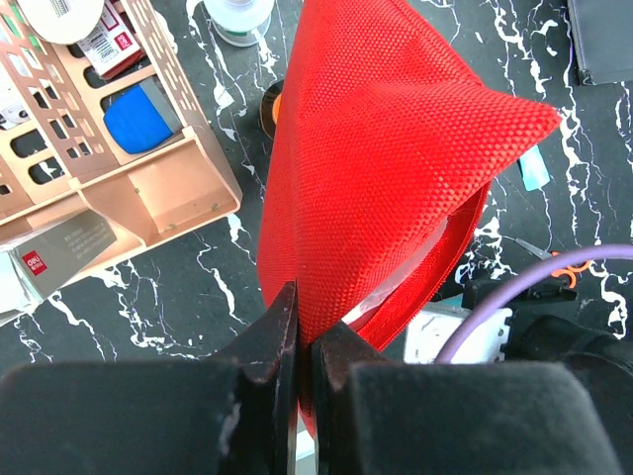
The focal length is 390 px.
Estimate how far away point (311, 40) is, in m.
0.119
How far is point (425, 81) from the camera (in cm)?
10.3
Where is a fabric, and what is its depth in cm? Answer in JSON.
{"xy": [394, 141], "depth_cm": 8.7}
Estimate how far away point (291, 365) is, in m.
0.078
